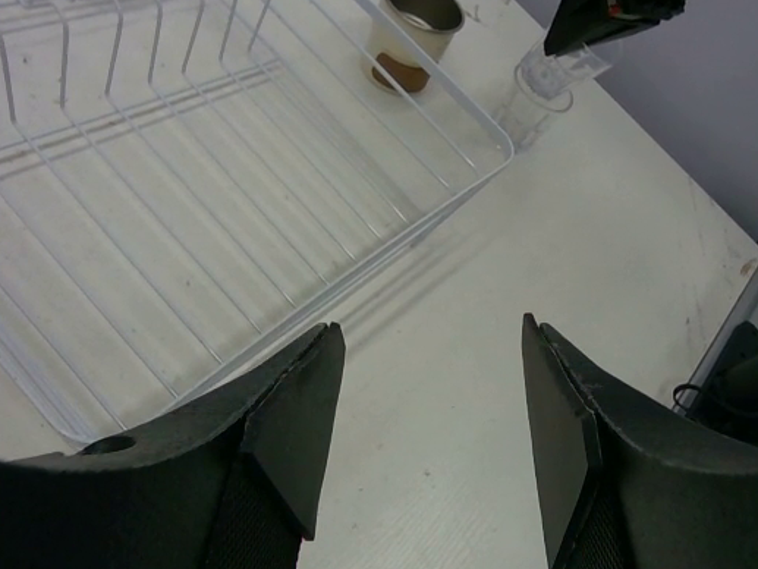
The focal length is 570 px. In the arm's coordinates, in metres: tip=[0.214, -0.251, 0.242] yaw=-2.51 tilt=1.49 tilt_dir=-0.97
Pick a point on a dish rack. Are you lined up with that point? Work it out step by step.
Dish rack: pixel (201, 173)
Where the gripper would land if lowered vertically: (275, 538)
Offset right in the image: about -0.098 m
Offset up in the image: about 0.232 m
Image right, in the arm's axes = (cos(yaw), sin(yaw)) = (cos(-2.51), sin(-2.51)) = (-0.807, -0.590)
Image up, in the arm's axes = (-sin(yaw), cos(yaw)) = (0.590, -0.807)
Move = offset right * image right + offset up * image up = -0.098 * (-0.807, -0.590) + 0.232 * (0.590, -0.807) = (0.216, -0.129) m
New position = tip + move = (0.214, -0.251) + (0.216, -0.129) = (0.430, -0.380) m
Length of the move = sqrt(0.216^2 + (-0.129)^2) = 0.252 m
Lined up (within 0.02 m)? 0.252 >= 0.02, so no
